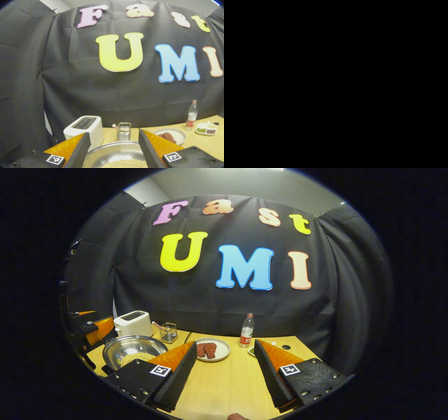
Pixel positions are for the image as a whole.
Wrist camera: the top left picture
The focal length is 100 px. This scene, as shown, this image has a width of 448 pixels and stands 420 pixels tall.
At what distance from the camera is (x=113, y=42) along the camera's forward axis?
0.677m

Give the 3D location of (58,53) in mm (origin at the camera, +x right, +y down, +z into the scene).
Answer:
(-437, -294, 718)

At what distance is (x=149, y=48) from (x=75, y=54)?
1.799 ft

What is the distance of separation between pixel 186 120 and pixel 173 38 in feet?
2.418

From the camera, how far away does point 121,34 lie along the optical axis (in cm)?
68.6

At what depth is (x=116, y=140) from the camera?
502 millimetres

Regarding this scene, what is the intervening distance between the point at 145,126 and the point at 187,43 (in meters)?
0.835

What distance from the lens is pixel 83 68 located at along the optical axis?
0.687 m

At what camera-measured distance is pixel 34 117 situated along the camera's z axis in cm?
53.2

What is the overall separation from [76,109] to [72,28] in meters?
0.814

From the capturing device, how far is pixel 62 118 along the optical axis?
712 mm

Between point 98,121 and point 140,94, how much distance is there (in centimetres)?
34.4

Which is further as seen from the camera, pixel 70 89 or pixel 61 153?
pixel 70 89

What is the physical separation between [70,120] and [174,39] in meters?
1.119

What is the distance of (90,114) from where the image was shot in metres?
0.698

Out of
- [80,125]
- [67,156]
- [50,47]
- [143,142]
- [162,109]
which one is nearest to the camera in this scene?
[67,156]

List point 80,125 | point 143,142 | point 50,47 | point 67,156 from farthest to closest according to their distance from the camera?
point 50,47 > point 80,125 > point 143,142 > point 67,156

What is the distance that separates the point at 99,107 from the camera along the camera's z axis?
2.253 ft

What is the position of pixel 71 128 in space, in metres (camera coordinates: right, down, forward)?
(-0.180, 0.222, 0.380)

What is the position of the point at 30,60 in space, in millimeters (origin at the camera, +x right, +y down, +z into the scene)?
(-639, -225, 584)

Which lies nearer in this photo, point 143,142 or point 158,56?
point 143,142

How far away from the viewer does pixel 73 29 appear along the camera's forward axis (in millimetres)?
745

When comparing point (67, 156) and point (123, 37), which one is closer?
point (67, 156)
